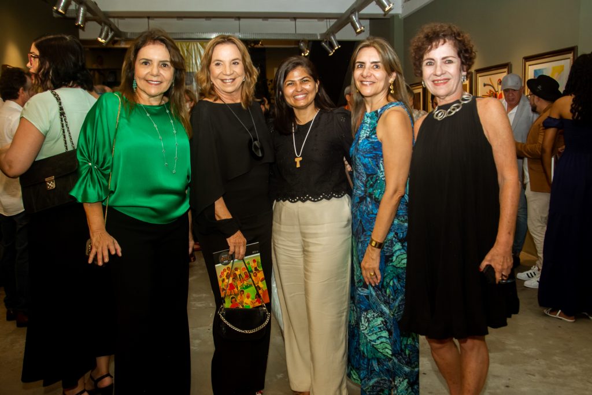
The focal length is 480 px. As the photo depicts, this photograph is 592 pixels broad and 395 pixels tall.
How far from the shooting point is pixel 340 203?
245 cm

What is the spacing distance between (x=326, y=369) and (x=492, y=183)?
1.27m

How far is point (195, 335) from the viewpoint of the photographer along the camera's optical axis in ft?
11.9

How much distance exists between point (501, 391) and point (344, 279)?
1150 millimetres

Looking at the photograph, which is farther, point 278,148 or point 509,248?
point 278,148

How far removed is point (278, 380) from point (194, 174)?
1.44 meters

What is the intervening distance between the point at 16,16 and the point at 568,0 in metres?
7.33

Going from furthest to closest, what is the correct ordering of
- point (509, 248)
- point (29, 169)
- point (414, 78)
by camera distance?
point (414, 78) → point (29, 169) → point (509, 248)

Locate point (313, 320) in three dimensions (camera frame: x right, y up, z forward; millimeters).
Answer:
(91, -636, 2473)

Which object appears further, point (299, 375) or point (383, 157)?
point (299, 375)

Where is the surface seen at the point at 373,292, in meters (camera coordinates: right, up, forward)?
(0.38, -0.47, 2.36)

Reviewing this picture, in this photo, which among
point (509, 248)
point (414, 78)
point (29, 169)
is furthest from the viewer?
point (414, 78)

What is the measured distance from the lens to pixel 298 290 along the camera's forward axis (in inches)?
102

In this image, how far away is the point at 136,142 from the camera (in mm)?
2104

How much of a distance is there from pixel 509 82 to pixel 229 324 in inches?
168

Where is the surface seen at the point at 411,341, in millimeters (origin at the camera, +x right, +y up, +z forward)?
(572, -710, 2359)

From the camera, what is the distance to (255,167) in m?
2.46

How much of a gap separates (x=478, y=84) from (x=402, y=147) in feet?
17.5

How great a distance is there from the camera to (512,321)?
376 cm

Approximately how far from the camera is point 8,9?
6840mm

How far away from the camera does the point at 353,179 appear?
95.7 inches

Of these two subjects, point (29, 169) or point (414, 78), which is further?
point (414, 78)

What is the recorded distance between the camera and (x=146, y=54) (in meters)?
2.18
